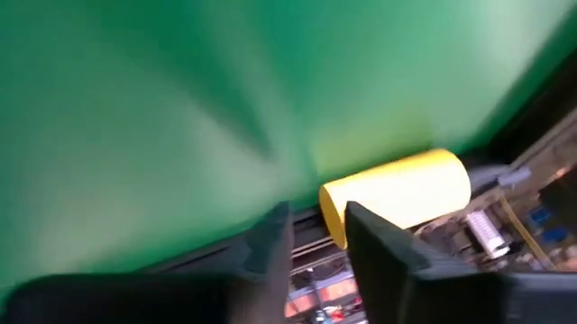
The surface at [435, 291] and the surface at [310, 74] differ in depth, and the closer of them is the surface at [435, 291].
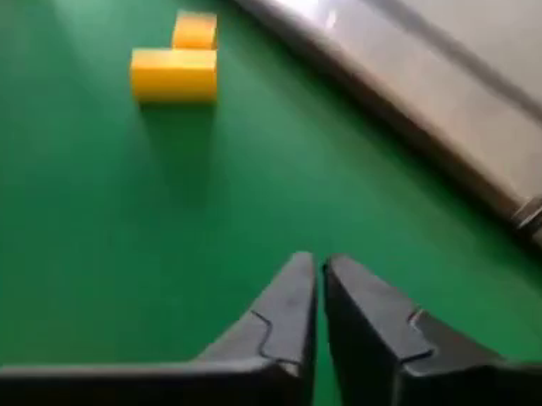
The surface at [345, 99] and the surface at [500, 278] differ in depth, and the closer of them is the surface at [500, 278].
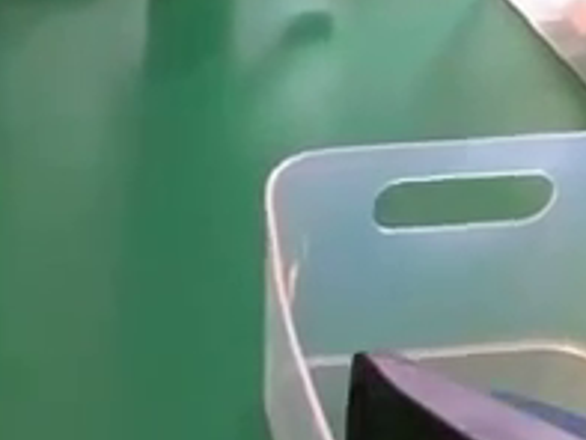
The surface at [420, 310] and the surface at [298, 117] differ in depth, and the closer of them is the surface at [420, 310].
